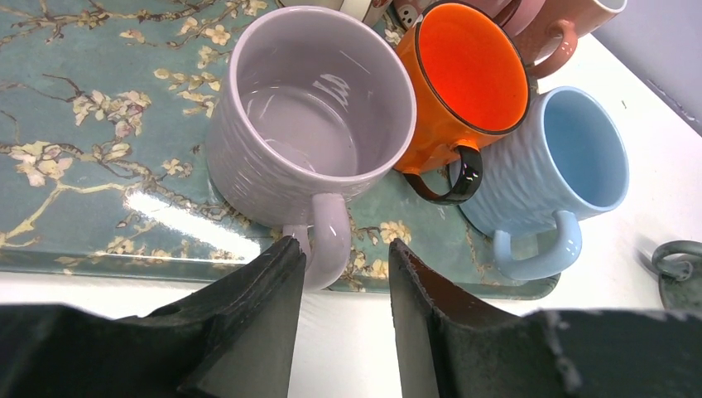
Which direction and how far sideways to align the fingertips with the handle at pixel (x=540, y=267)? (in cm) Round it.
right by 12 centimeters
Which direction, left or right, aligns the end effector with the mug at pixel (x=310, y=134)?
left
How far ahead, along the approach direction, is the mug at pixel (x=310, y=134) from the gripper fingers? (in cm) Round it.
about 11 centimeters
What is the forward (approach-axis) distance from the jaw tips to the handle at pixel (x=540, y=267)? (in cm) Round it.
about 3 centimeters
